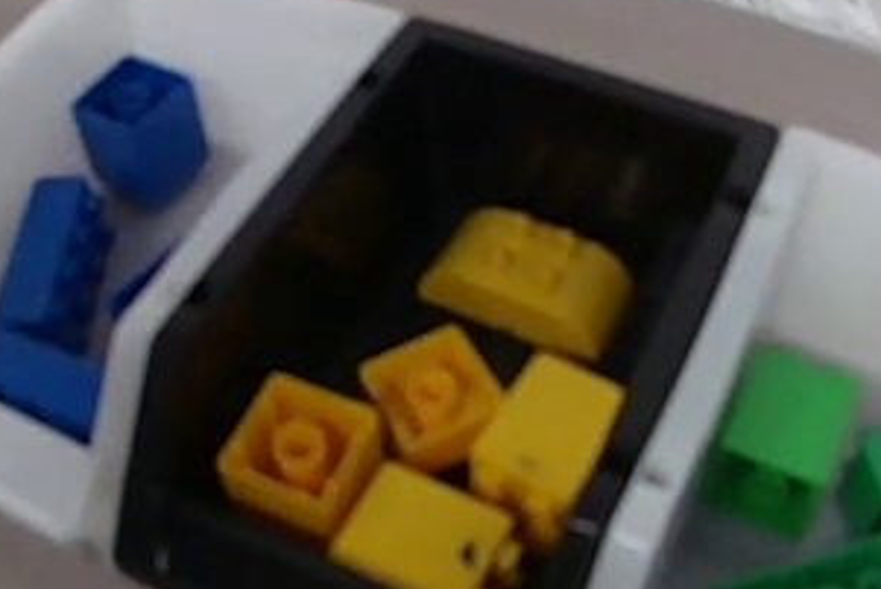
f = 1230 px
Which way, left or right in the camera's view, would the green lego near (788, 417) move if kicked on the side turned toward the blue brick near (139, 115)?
Right.

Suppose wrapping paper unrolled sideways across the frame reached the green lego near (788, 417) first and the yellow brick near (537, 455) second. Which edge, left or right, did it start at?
Right.

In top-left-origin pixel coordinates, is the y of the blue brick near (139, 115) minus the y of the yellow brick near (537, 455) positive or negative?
Negative.

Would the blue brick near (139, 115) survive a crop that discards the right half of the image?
Yes.

